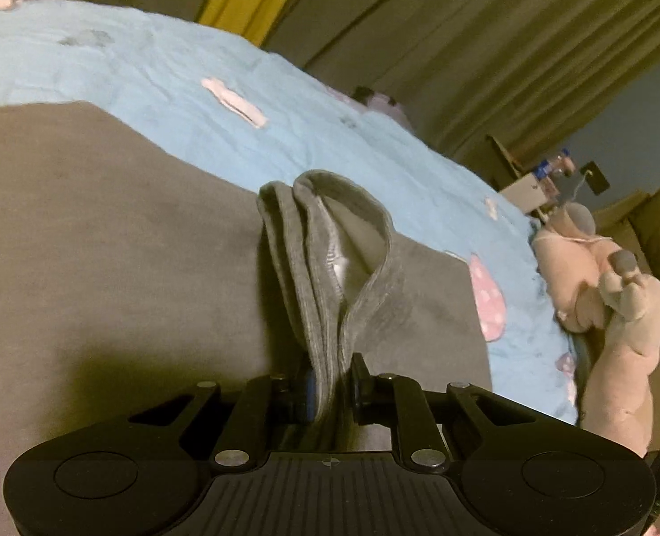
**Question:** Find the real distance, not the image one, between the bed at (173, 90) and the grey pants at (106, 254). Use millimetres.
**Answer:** 208 mm.

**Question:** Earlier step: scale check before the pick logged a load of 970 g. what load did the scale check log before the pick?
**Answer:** 970 g

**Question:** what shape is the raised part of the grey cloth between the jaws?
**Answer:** It's a tall folded loop with a rounded top.

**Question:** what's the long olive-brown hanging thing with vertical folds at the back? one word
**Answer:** Curtain

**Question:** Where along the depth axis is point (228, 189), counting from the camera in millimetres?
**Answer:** 219 mm.

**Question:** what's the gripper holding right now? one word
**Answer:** Cloth

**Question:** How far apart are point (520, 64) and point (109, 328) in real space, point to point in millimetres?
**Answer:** 1506 mm.

